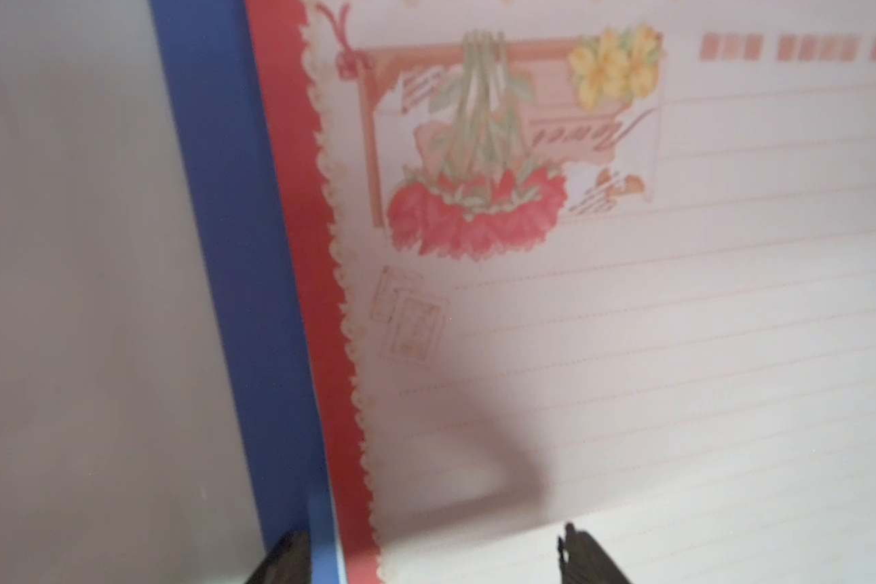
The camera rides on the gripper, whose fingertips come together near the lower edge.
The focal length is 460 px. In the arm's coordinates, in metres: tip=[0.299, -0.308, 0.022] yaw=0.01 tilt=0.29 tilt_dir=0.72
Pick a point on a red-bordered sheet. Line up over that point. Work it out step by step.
Red-bordered sheet: at (644, 305)
Going straight down, the gripper lands at: (423, 523)
Gap right in the image: about 0.046 m
Gap up in the image: about 0.047 m
Image right, in the arm's axes = (cos(yaw), sin(yaw)) = (cos(0.01), sin(0.01)) = (1.000, 0.010)
Image up, in the arm's axes = (-sin(yaw), cos(yaw)) = (-0.010, 1.000)
Move = gap right * image right + gap up * image up = 0.046 * (1.000, 0.010) + 0.047 * (-0.010, 1.000) = (0.046, 0.047) m
Target = tip + move = (0.299, -0.308) + (0.046, 0.047) = (0.345, -0.261) m
Distance to move = sqrt(0.046^2 + 0.047^2) = 0.066 m
Lined up before the move (within 0.02 m)? 0.066 >= 0.02, so no
